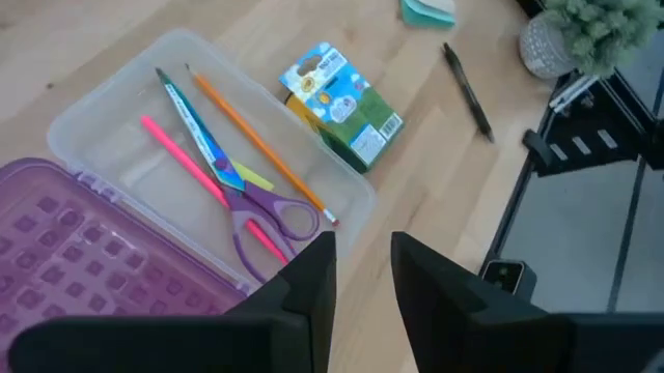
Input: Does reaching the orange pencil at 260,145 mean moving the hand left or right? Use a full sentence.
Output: To reach the orange pencil at 260,145, the hand has to go left.
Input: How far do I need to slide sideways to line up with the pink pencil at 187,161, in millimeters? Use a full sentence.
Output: The lateral offset of the pink pencil at 187,161 from the gripper fingertips is 127 millimeters to the left.
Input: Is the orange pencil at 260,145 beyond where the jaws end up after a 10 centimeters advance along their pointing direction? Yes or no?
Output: yes
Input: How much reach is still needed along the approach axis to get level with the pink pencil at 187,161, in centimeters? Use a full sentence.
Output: In the gripper's forward direction, the gap from the tips to the pink pencil at 187,161 measures 15.9 centimeters.
